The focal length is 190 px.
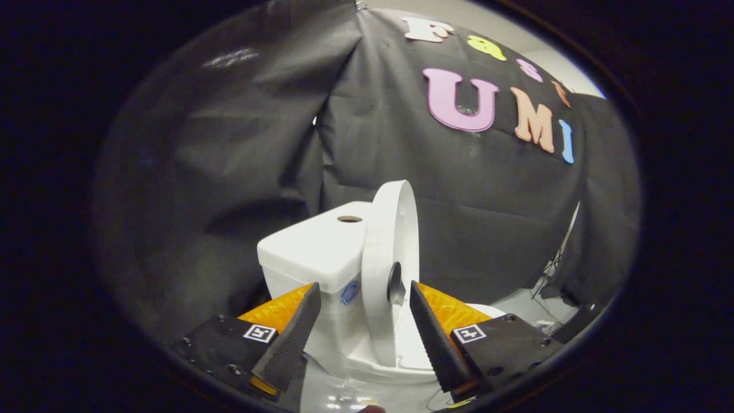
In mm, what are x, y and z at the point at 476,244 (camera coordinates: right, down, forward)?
(431, 145, 683)

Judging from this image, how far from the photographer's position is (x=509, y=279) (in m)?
0.742

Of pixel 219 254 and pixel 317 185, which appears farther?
pixel 317 185

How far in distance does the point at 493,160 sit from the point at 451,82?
1.274ft

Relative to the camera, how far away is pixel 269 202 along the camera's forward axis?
1.194 ft

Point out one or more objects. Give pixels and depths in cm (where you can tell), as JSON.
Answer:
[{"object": "dark stand leg", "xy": [550, 269]}, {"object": "small dark bumper", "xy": [395, 284]}, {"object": "tank", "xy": [312, 249], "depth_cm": 20.5}]

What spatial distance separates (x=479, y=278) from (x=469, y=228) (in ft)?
1.047

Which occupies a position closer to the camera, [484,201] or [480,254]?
[484,201]

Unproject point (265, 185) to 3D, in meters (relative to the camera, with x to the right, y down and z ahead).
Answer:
(-0.218, -0.067, 0.339)

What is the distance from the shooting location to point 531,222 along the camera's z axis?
25.14 inches

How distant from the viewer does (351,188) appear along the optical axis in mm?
633

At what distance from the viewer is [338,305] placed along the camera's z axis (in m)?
0.181

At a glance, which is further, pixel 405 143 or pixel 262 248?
pixel 405 143

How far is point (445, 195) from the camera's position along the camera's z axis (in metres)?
0.636

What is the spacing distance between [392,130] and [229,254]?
626mm

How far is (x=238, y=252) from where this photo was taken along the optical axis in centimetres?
28.2

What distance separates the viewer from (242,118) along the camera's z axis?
0.798 feet

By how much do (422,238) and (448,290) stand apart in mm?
354
